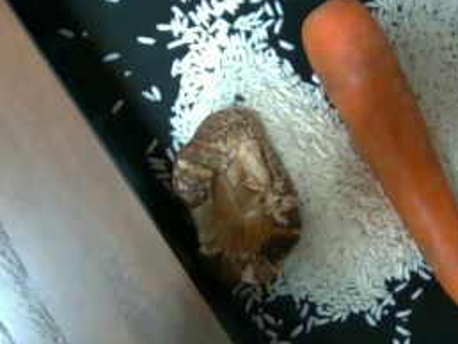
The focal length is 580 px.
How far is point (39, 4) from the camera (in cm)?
21.9
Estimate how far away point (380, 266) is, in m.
0.24
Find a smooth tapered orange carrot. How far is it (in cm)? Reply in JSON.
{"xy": [352, 55], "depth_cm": 20.9}
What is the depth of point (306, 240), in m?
0.23
